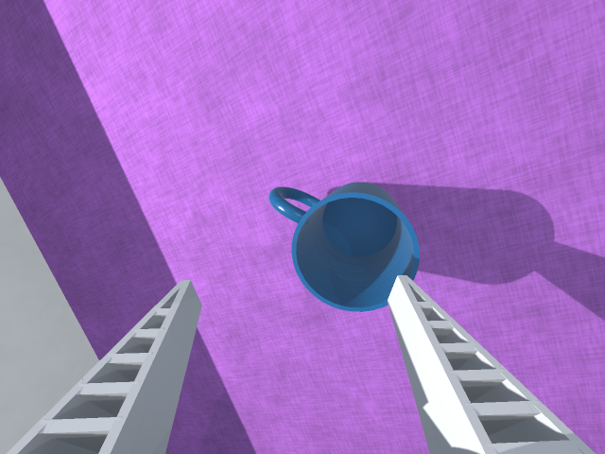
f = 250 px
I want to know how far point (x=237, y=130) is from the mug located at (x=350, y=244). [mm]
162 millimeters.

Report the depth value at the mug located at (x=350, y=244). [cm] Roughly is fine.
25 centimeters.

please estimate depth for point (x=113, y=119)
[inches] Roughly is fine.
11 inches.

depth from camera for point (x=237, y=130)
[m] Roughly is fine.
0.25 meters.

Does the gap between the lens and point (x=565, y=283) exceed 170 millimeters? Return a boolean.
True

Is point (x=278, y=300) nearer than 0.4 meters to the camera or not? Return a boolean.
True

